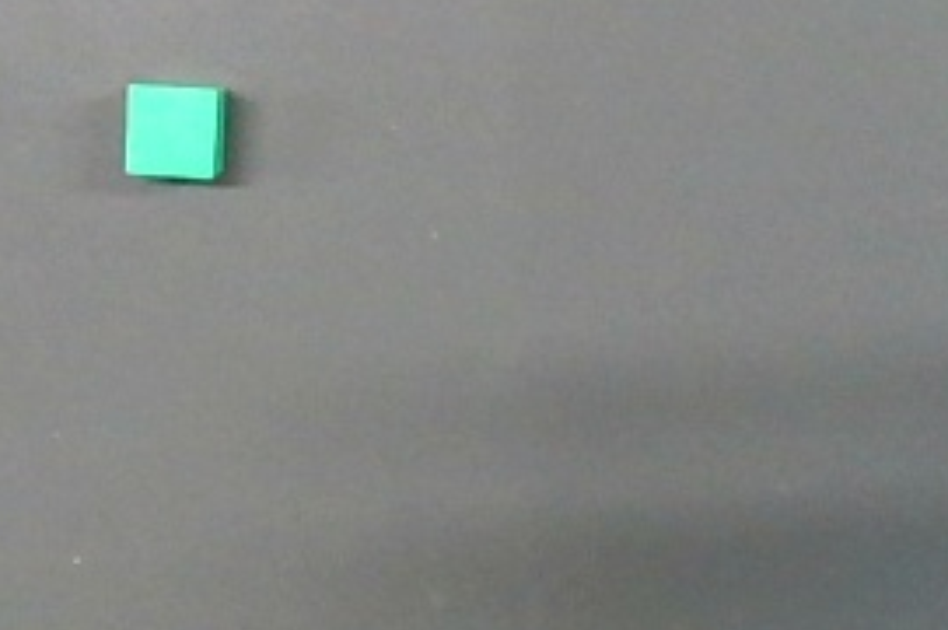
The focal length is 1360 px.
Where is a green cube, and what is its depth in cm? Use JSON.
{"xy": [173, 124], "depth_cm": 54.4}
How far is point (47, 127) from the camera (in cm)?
56.4
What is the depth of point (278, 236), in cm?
57.0
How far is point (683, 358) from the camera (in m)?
0.574
